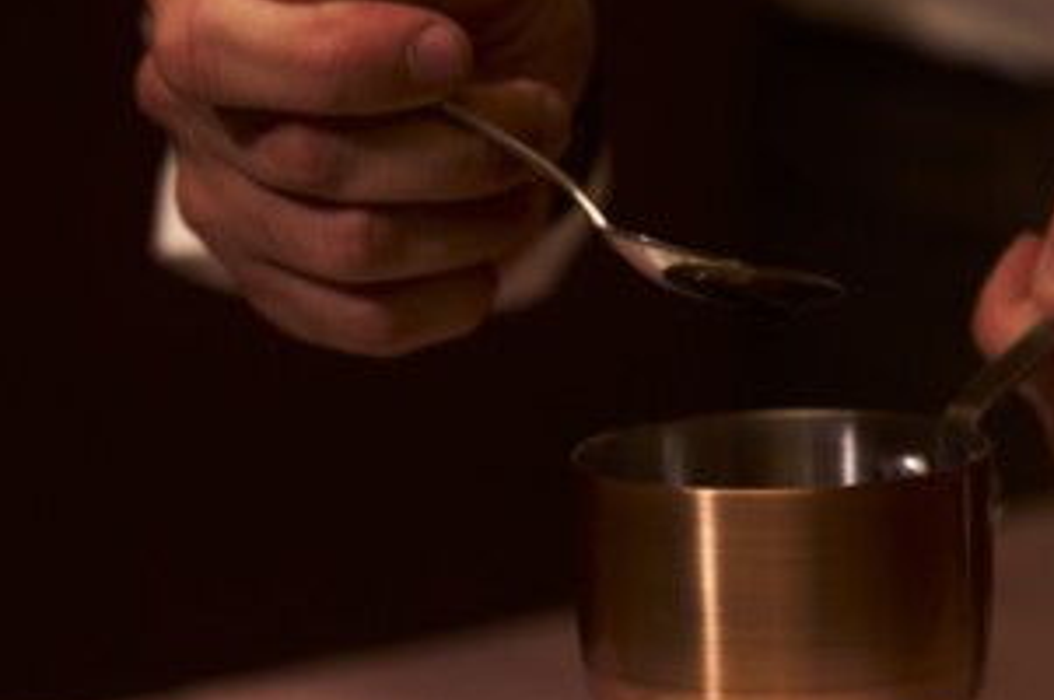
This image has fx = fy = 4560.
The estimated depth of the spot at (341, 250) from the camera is 43in.
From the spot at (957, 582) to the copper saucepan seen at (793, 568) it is 2in.
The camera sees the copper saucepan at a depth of 36in.
